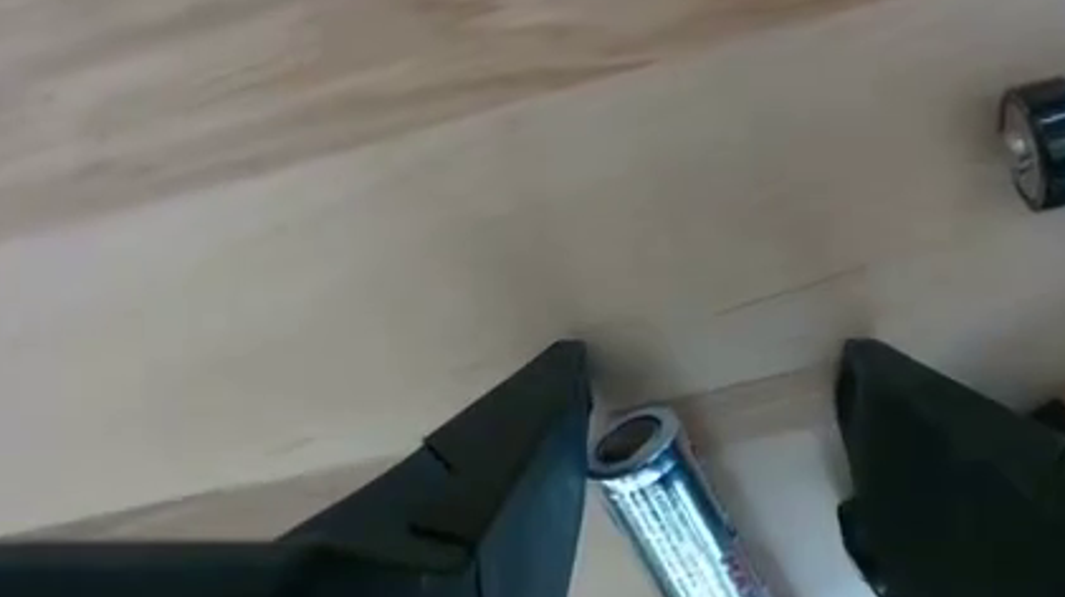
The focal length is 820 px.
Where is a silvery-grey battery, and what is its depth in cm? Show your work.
Position in the image: (676, 535)
Opposite edges: (655, 580), (740, 536)
Apparent span = sqrt((740 - 655)^2 + (580 - 536)^2) = 96 px
Physical span ≈ 1.3 cm
Distance = focal length * physical span / apparent span = 820 * 1.3 / 96 = 11.1 cm
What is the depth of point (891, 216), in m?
0.094
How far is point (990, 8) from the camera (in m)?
0.084
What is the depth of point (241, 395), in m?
0.120
